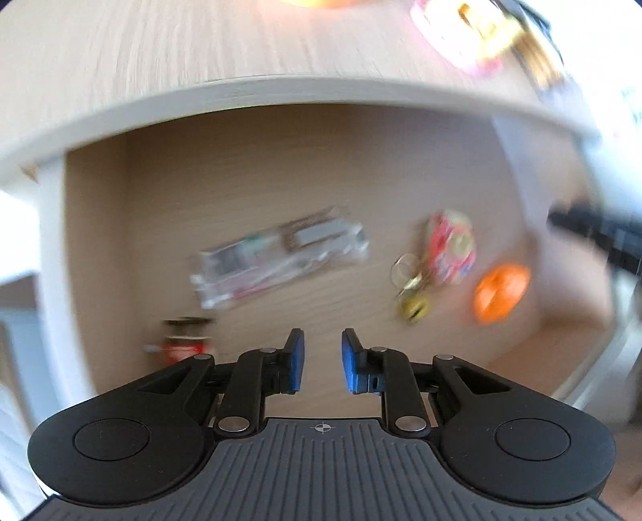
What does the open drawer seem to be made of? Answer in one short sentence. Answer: It seems to be made of wood or a wood-look board.
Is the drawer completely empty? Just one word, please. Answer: No
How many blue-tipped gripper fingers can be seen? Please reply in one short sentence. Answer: Two blue-tipped gripper fingers can be seen.
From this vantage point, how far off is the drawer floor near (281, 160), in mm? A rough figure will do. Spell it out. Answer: Two hundred twenty-four millimetres.
